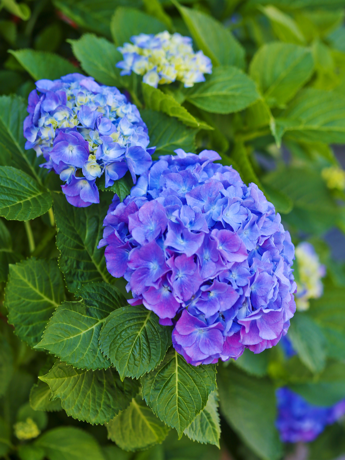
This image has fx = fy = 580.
1. The pale yellow floret cluster located at (307, 276) or the white hydrangea flower head located at (164, 59), farther from camera?
the pale yellow floret cluster
2. Point (283, 292) or point (1, 130), farther from camera?
point (1, 130)
3. Point (254, 257) or point (18, 236), farther from camera?
point (18, 236)
4. Please give distance of the pale yellow floret cluster located at (307, 276) from point (254, 257).
34.3 centimetres
